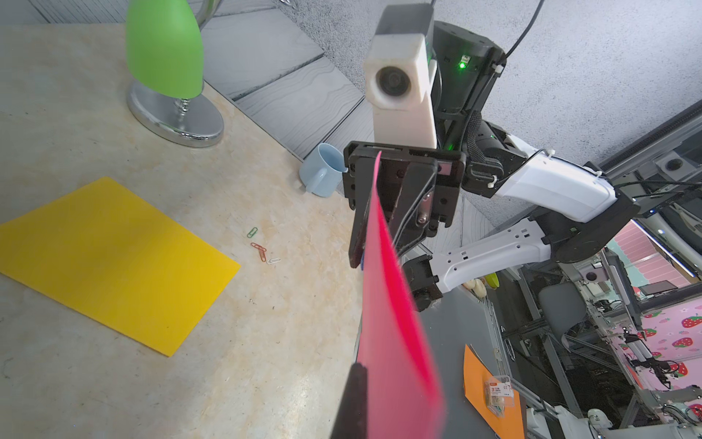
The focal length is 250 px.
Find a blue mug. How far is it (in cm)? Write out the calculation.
Position in the image: (323, 168)
Endpoints: (308, 192), (336, 149)
Size in pixels = sqrt((336 - 308)^2 + (192 - 149)^2) = 51 px
Actual size ≈ 12.5 cm
Depth = focal length * actual size / size in pixels = 250 * 12.5 / 51 = 61.3 cm
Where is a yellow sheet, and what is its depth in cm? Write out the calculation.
Position in the image: (96, 249)
Endpoints: (85, 314), (143, 200)
Size in pixels = sqrt((143 - 85)^2 + (314 - 200)^2) = 128 px
Actual size ≈ 15.2 cm
Depth = focal length * actual size / size in pixels = 250 * 15.2 / 128 = 29.7 cm
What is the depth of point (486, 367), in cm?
70.7
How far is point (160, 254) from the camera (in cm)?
33.0
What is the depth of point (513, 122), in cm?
59.6
